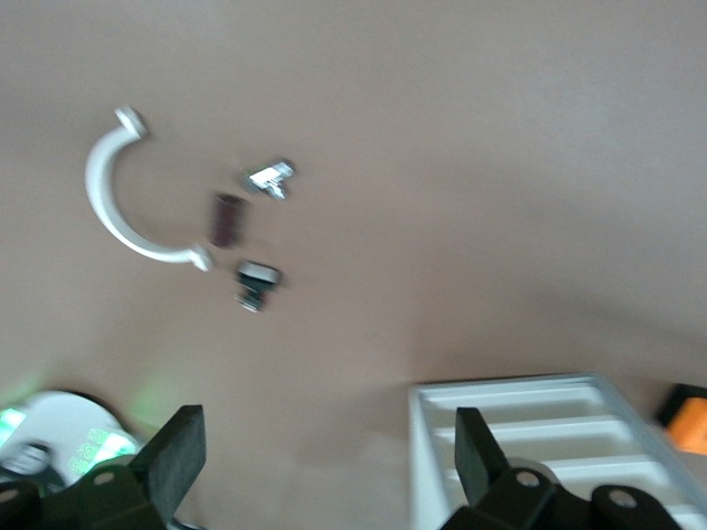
What is the depth value of the point at <430, 173> in meters? Round it. Leave out the unit.
0.52
Find the real distance, not the image one, between the white curved clamp @ <103, 198> and the point at <430, 173>. (Unit: meters) Round it. Leave out the unit.
0.39
Where along the depth axis is the white curved clamp @ <103, 198>, counting from the camera in meters? Round it. Leave out the unit.
0.51
